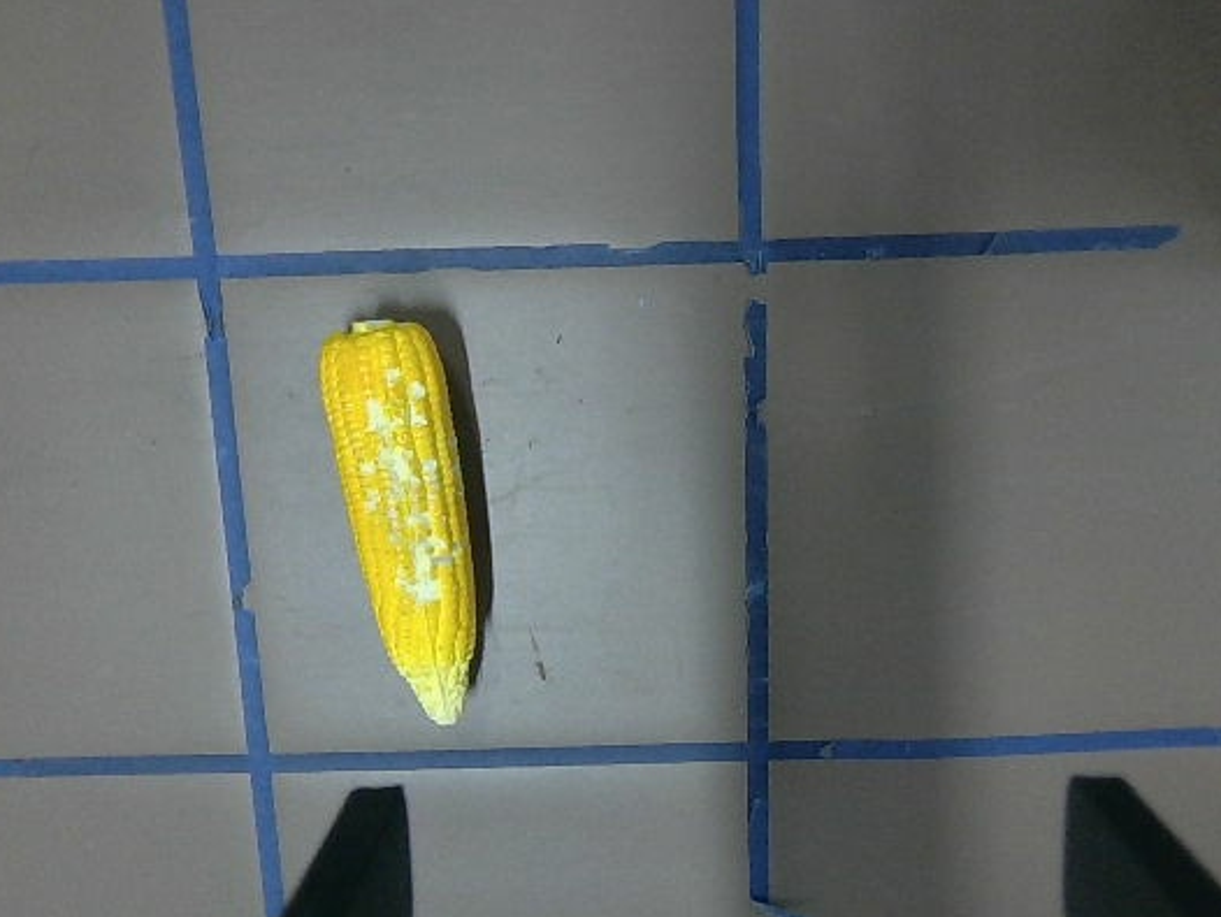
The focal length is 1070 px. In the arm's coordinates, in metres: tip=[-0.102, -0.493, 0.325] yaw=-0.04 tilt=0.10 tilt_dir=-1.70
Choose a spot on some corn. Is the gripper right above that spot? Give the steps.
Corn: pixel (384, 381)
Spot straight below the gripper: (678, 403)
Error right in the image ≈ -0.124 m
Error up in the image ≈ 0.017 m
Image right, in the arm's axes = (cos(yaw), sin(yaw)) = (cos(-0.04), sin(-0.04)) = (0.999, -0.040)
Image up, in the arm's axes = (-sin(yaw), cos(yaw)) = (0.040, 0.999)
Move = error right * image right + error up * image up = -0.124 * (0.999, -0.040) + 0.017 * (0.040, 0.999) = (-0.123, 0.022) m
Target = tip + move = (-0.102, -0.493) + (-0.123, 0.022) = (-0.225, -0.471) m
Length of the move = sqrt((-0.123)^2 + 0.022^2) = 0.125 m
Lined up (within 0.02 m)? 0.125 >= 0.02, so no
